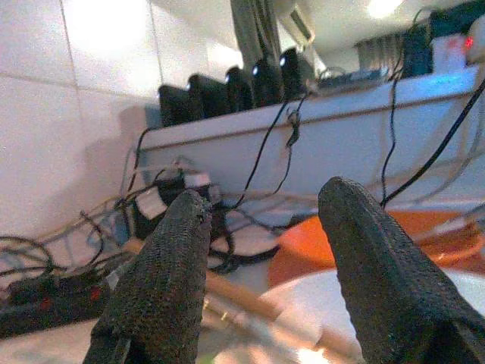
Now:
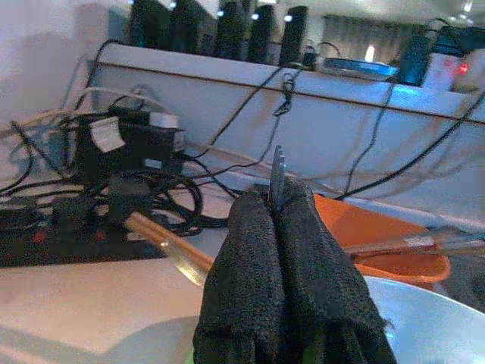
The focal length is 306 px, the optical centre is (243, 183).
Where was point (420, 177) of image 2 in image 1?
[465, 161]
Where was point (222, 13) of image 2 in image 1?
[228, 78]
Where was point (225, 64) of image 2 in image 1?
[238, 118]
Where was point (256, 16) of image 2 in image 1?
[256, 70]
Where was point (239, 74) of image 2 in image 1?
[251, 122]
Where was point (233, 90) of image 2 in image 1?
[251, 137]
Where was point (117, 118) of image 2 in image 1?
[156, 188]
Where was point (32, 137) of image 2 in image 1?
[100, 222]
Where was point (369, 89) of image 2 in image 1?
[372, 95]
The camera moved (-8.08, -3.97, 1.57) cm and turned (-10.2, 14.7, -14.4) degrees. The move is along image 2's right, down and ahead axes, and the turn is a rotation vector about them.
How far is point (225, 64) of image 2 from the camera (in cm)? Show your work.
In image 1: (238, 118)
Lens distortion: small
With the camera's turn undone = (238, 118) rotated by (10.2, -14.7, 14.4) degrees = (181, 46)
Shift in x = 181 - 225 = -44 px
Pixels from centre = 181 - 243 = -62 px
Depth = (focal length · move right - pixels from centre · move ahead) / shift = (306 · (-8.08) - (-62) · 1.57) / (-44) = (-2472.48 - (-97.34)) / (-44) = -2375.14 / (-44) = 54.0 cm
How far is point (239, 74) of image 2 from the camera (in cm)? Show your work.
In image 1: (251, 122)
Lens distortion: small
With the camera's turn undone = (251, 122) rotated by (10.2, -14.7, 14.4) degrees = (194, 55)
Shift in x = 194 - 239 = -45 px
Pixels from centre = 194 - 243 = -49 px
Depth = (focal length · move right - pixels from centre · move ahead) / shift = (306 · (-8.08) - (-49) · 1.57) / (-45) = (-2472.48 - (-76.93)) / (-45) = -2395.55 / (-45) = 53.2 cm
